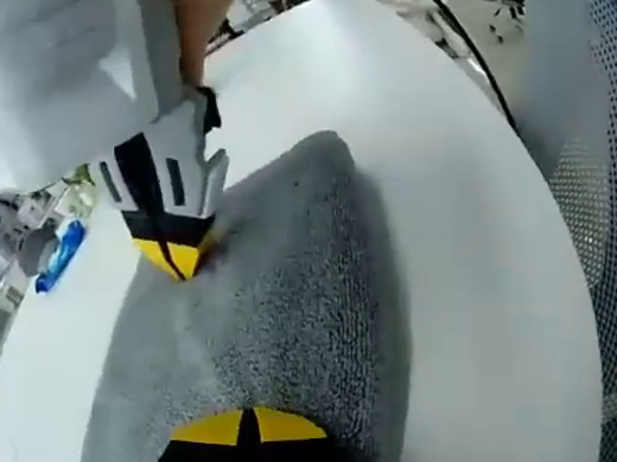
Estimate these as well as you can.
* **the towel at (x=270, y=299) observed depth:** 129 mm.
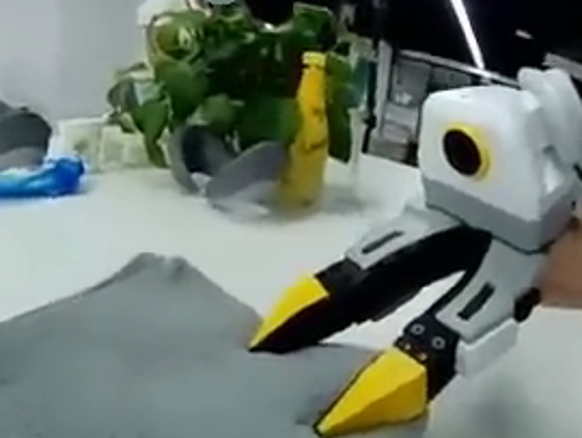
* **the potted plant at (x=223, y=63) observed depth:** 581 mm.
